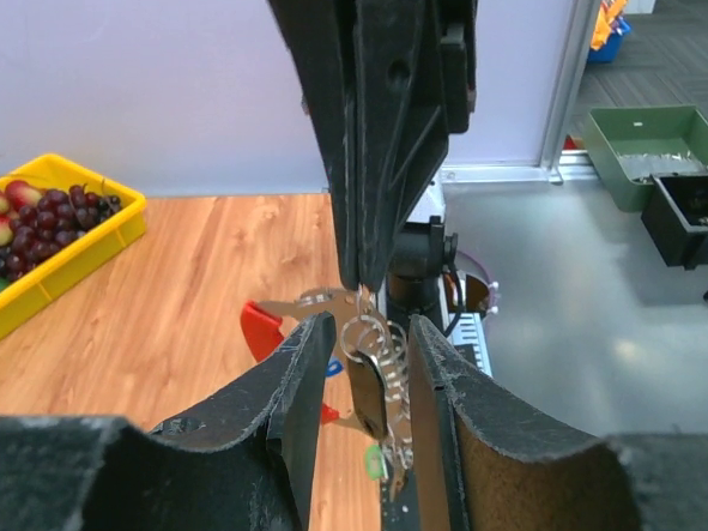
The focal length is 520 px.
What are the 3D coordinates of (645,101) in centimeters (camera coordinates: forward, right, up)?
(268.1, 154.6, 87.2)

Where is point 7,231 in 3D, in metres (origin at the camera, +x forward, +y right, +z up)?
(0.696, -0.459, 0.045)

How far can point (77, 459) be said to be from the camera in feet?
0.108

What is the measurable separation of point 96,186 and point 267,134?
27.8cm

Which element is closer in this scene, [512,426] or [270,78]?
[512,426]

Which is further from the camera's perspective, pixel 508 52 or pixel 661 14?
pixel 661 14

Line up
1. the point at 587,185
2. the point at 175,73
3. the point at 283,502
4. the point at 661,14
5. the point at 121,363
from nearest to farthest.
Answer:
1. the point at 283,502
2. the point at 121,363
3. the point at 175,73
4. the point at 587,185
5. the point at 661,14

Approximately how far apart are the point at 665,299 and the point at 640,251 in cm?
9.1

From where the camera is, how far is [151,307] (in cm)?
69.9

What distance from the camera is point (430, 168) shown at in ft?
0.743

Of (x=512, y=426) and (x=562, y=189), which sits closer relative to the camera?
(x=512, y=426)

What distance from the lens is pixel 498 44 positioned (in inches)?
29.38

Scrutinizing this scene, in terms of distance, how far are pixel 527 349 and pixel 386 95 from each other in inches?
20.21

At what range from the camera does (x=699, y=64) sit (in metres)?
2.957

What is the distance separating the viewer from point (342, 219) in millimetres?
194

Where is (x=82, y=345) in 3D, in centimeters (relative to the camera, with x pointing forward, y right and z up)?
(65.8, -34.1, -10.1)

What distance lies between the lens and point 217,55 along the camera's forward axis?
77.0 cm

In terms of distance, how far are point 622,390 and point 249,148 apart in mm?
663

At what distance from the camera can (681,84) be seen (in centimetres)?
279.2

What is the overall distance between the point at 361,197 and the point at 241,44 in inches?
26.06

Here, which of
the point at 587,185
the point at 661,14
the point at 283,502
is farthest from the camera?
the point at 661,14

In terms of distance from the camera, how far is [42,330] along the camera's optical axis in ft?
2.225

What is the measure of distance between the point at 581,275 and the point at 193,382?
52.4 cm
